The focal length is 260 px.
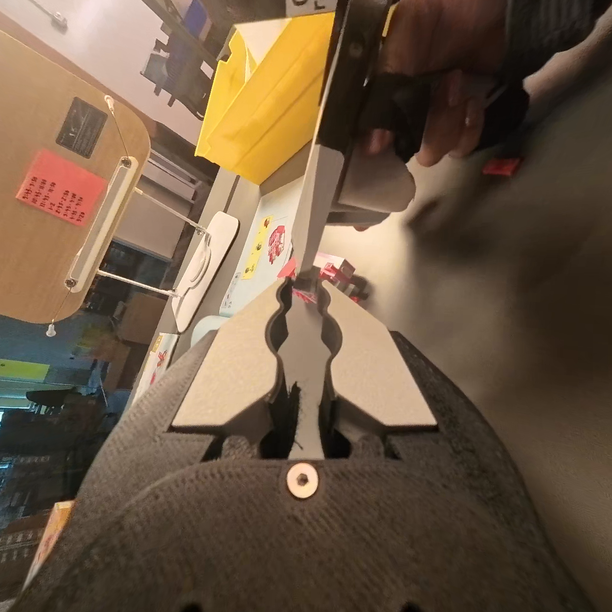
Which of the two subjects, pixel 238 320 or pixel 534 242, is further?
pixel 534 242

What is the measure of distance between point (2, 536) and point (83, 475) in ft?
2.895

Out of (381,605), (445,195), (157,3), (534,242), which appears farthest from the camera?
(157,3)

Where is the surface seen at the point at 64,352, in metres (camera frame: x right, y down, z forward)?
(-4.093, 0.793, 4.359)

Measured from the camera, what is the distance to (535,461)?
10.7 centimetres

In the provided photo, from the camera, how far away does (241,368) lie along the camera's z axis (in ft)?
0.260

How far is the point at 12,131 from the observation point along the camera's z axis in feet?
1.105

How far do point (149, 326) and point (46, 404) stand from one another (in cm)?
338.1

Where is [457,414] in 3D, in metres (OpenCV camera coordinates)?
(0.039, 0.028, 0.067)

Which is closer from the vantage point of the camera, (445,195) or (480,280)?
(480,280)

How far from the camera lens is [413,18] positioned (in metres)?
0.114

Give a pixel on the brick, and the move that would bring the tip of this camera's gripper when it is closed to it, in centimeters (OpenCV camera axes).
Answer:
(306, 280), offset (0.0, 0.0, -0.4)

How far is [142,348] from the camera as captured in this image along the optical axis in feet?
8.833

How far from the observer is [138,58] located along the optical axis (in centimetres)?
370.6

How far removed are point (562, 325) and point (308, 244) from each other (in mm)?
122

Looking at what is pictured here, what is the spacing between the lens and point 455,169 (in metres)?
0.178

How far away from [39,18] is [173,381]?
5.668 meters

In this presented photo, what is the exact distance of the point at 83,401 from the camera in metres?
4.054
